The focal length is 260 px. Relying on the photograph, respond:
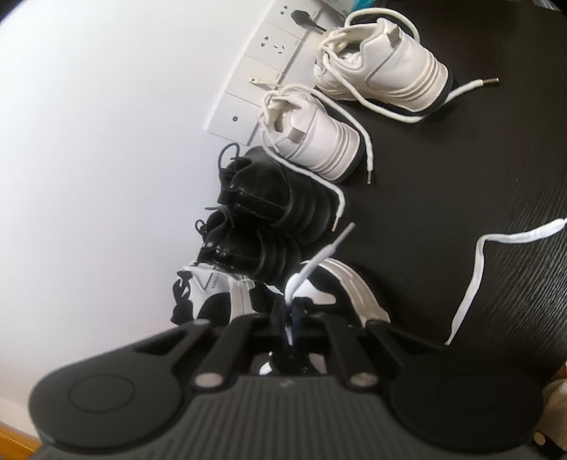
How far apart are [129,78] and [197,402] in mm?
525

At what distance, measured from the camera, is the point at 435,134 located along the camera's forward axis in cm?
23.1

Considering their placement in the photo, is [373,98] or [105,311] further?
[105,311]

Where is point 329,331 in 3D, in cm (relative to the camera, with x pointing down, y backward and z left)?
(2.9, -8.0, -1.4)

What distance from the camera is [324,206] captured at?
346 millimetres

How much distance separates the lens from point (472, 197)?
19.2cm

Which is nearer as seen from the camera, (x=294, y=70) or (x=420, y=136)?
(x=420, y=136)

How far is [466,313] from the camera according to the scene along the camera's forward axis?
0.586 ft

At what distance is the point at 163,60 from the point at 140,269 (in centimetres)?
46.0

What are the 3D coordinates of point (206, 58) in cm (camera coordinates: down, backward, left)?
(-33.9, -38.3, 14.6)

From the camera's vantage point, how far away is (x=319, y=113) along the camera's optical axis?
0.969 ft

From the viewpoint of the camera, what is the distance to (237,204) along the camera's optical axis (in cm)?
31.9

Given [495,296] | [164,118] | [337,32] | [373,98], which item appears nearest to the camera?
[495,296]

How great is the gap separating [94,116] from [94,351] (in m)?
0.690

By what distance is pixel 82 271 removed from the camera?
1.609ft

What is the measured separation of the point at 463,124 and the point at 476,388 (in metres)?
0.260

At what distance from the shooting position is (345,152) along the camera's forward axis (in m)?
0.304

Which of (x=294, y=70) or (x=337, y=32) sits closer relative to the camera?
(x=337, y=32)

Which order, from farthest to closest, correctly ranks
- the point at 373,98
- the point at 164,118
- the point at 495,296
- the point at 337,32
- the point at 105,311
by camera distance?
the point at 105,311 > the point at 164,118 > the point at 373,98 > the point at 337,32 > the point at 495,296

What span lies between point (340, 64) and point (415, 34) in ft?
0.361

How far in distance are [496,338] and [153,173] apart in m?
0.585

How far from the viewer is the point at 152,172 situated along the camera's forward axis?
0.471 m

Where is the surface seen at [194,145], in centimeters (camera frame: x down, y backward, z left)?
(-18.9, -47.3, 17.9)
